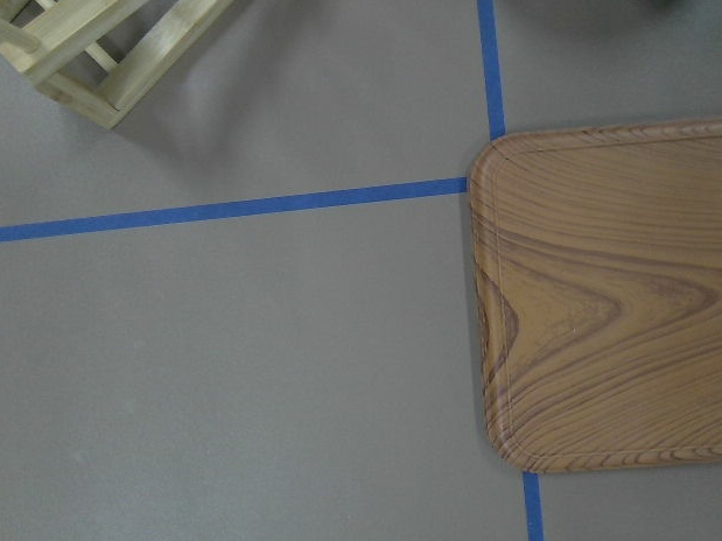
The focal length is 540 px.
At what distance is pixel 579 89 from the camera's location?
1.143ft

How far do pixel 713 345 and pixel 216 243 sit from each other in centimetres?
32.1

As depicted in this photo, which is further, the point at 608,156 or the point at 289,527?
the point at 289,527

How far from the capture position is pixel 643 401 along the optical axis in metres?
0.34

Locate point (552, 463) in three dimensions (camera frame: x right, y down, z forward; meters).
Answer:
(0.120, 0.121, 0.340)

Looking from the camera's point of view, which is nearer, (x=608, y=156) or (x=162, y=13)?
(x=608, y=156)

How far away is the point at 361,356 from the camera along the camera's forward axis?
357mm

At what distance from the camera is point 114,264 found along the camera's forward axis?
364mm

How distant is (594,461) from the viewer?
0.34 m

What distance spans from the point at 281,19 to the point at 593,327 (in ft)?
0.92

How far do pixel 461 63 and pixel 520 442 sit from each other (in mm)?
245

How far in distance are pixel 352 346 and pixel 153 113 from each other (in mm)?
204

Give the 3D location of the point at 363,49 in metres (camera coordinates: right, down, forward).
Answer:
(0.002, -0.144, 0.355)

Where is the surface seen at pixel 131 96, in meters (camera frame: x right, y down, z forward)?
(-0.148, -0.112, 0.349)

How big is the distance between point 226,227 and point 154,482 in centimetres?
17.8

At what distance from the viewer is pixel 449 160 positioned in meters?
0.35

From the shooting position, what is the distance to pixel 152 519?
36.3 cm

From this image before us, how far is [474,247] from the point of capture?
347mm

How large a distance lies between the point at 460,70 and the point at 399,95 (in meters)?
0.04

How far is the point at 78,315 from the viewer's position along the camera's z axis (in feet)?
1.20

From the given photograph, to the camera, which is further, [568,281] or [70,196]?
[70,196]
